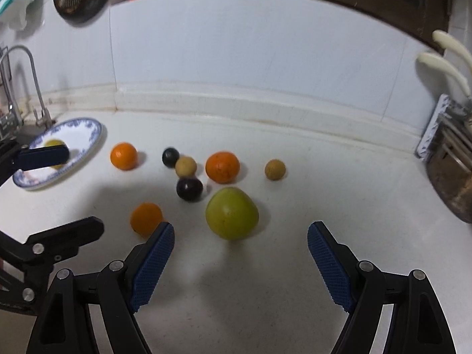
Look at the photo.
Is pulling the speckled tan fruit near [275, 169] to the right in the photo a way to move it away from the large orange near [123, 155]?
Yes
Turn the picture a quarter turn counterclockwise: would the big green pomelo near [231, 213] be above or below the large orange near [123, 155]?
Above
Under the rule 'ignore the big green pomelo near [231, 213] unless it is the nearer of it and the speckled tan fruit near [275, 169] to the lens', is the big green pomelo near [231, 213] ignored?
No
